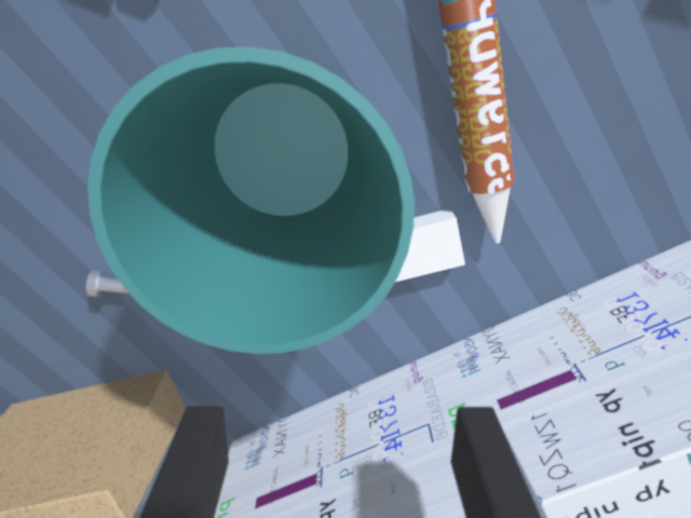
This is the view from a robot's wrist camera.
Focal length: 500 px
Query: Sideways, where's the marker compared to the fingertips?
Options: right 4.8 cm | left 4.8 cm
Result: right 4.8 cm
Query: Guess how far the marker is from the lens.
Options: 17.1 cm | 11.8 cm
Result: 17.1 cm
Query: The box located at 550,392, relative to the gripper: left side or right side?
Options: left | right
Result: right
Query: Estimate how far from the lens the cup is.
Options: 32.4 cm | 19.8 cm
Result: 19.8 cm
Query: What is the depth gap between the gripper fingertips and the box located at 550,392, along the approach direction only?
Options: 4.1 cm | 15.9 cm | 8.1 cm
Result: 4.1 cm
